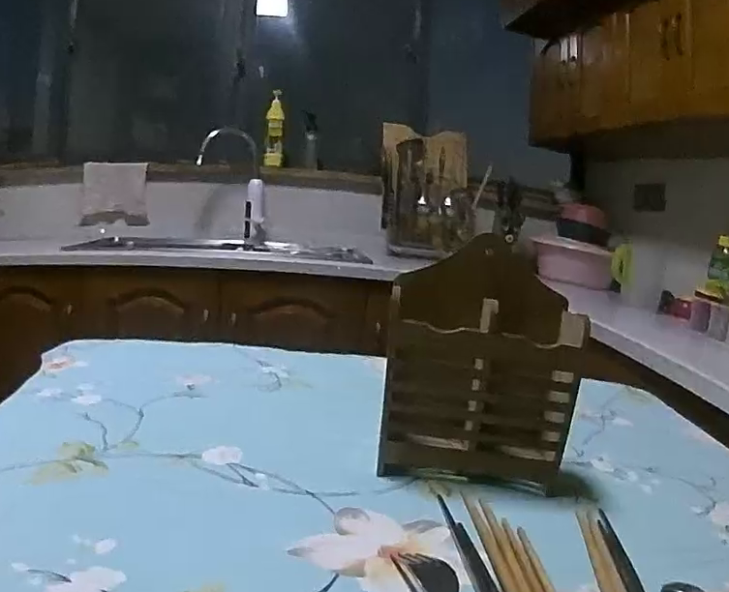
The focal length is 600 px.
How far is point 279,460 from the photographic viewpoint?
0.428 meters

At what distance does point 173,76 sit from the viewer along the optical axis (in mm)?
2002

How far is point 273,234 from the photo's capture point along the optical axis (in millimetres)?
1935

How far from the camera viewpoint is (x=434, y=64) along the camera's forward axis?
211.4cm

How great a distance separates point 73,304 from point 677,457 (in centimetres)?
134.6

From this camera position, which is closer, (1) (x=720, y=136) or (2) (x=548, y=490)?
(2) (x=548, y=490)

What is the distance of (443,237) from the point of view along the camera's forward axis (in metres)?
1.848

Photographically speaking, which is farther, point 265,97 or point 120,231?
point 265,97

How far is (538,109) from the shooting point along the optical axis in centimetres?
199.0

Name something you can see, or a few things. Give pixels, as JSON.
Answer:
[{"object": "sink", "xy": [225, 244]}]

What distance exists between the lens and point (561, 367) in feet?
1.357

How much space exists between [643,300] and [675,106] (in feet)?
1.607

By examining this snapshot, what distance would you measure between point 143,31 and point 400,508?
2.127 metres

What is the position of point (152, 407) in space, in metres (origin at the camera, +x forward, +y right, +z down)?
(0.504, -0.189, 0.096)

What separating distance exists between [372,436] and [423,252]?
4.578ft

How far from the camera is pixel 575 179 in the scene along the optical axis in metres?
2.207

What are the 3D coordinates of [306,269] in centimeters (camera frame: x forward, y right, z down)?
(142.3, -13.6, -6.4)

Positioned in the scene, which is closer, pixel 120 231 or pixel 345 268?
pixel 345 268
